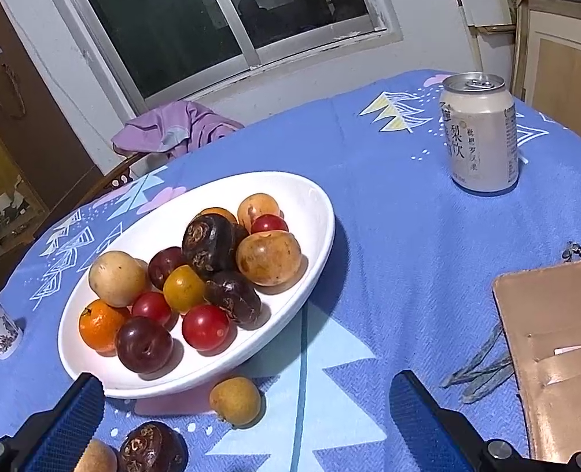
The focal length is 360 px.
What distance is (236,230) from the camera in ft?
0.861

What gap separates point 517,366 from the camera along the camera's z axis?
0.485 feet

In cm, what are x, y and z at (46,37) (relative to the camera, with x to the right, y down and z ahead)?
(-96.2, -87.2, 105.4)

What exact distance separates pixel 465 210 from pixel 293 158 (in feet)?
0.769

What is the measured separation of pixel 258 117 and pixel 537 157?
4.031 ft

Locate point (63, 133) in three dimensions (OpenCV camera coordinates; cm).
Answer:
(-93.4, -46.4, 124.1)

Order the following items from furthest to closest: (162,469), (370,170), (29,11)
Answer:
(29,11)
(370,170)
(162,469)

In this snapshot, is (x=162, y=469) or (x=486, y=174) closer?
(x=162, y=469)

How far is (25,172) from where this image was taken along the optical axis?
0.996 m

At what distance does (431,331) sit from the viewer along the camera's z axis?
191mm

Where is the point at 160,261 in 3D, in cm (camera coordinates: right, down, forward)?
(-10.6, 2.0, 27.6)

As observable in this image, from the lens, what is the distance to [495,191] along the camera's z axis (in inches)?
10.39

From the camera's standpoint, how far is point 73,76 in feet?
3.873

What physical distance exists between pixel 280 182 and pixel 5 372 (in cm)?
38.9

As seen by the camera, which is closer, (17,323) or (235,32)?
(17,323)

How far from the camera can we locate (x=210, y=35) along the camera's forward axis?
1284 millimetres

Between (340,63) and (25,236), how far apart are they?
1314 mm

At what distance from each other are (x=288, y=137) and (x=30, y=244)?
987 mm

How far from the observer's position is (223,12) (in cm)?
119.4

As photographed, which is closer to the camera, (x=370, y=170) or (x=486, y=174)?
(x=486, y=174)

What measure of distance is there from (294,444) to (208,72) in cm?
148.2

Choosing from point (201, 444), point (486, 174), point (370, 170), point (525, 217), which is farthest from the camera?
point (370, 170)

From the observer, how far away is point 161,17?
48.15 inches
